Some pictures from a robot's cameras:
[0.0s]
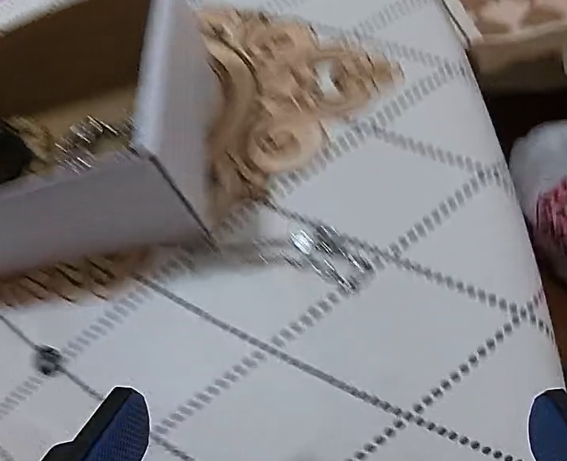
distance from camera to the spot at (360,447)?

172 mm.

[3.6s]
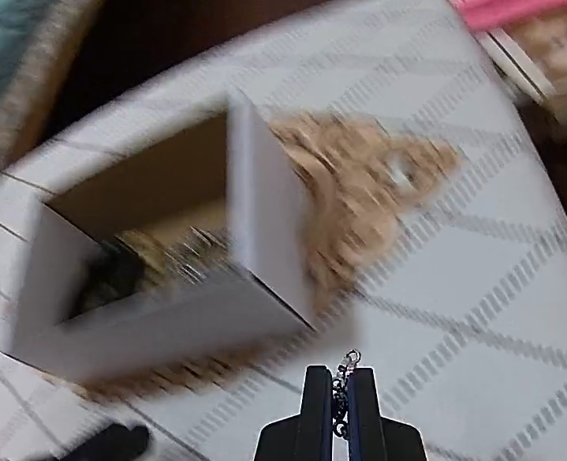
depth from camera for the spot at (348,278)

258 mm.

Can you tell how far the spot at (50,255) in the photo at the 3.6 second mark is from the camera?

319 mm.

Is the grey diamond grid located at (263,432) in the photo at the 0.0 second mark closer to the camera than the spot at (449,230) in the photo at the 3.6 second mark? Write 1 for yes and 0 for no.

1

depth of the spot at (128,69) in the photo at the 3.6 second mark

1572 mm.

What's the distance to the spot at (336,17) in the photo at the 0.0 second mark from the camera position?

272 mm.

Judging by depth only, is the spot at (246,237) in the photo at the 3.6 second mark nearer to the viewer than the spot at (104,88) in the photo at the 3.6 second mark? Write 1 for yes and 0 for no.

1

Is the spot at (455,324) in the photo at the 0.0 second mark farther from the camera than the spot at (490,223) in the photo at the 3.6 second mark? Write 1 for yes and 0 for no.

0

